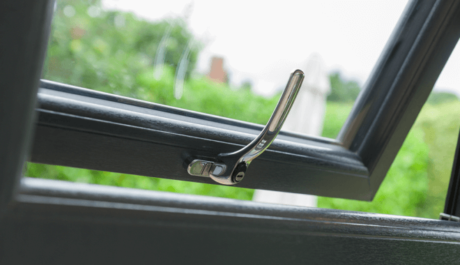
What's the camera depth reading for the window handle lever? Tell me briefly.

Along the camera's viewing axis, the window handle lever is 33.3 centimetres out.

